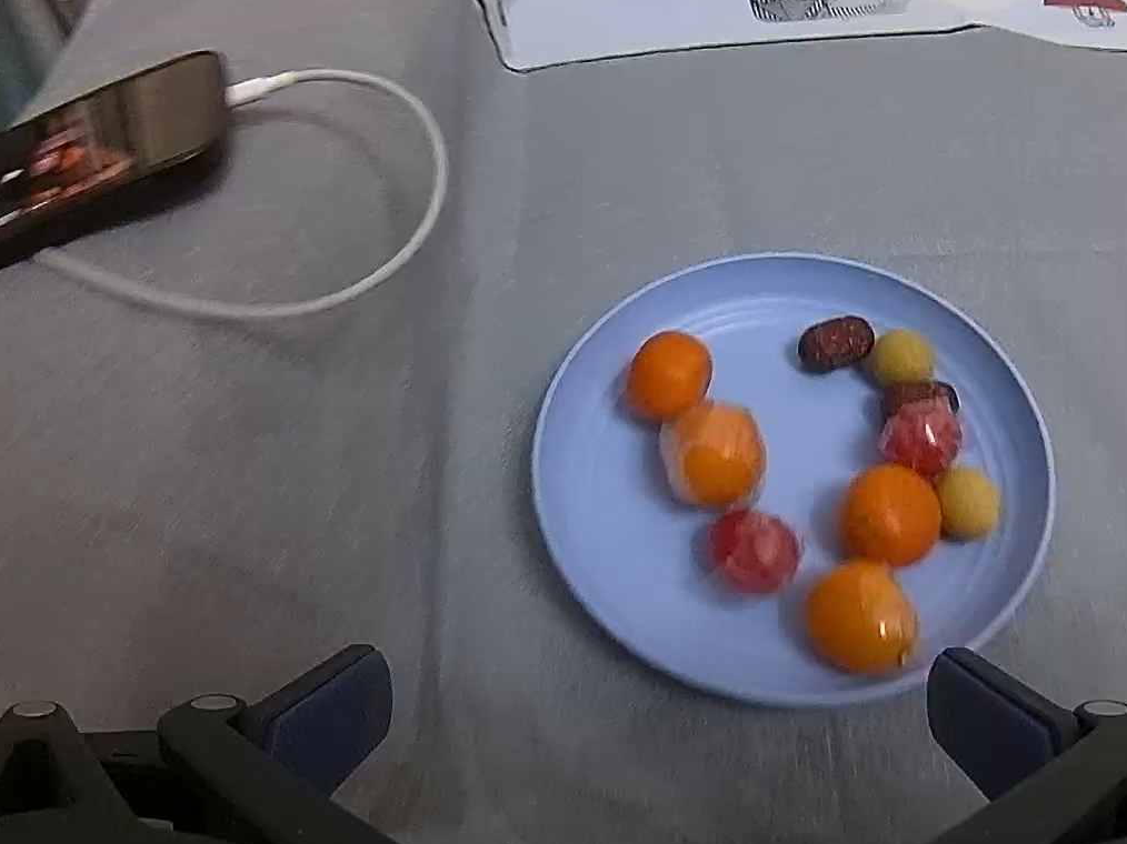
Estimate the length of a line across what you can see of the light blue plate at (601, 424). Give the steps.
True size ≈ 19.8 cm
Edges: (535, 424), (1049, 536)
Apparent size = √((1049 − 535)² + (536 − 424)²) = 526 px
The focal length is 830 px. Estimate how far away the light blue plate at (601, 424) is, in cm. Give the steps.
Distance from the camera = focal length × true size ÷ apparent size = 830 × 19.8 ÷ 526 = 31.2 cm
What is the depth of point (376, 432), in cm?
26.5
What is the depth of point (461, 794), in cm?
26.2
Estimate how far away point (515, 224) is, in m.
0.416
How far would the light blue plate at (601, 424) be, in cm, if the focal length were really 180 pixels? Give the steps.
Distance from the camera = focal length × true size ÷ apparent size = 180 × 19.8 ÷ 526 = 6.8 cm
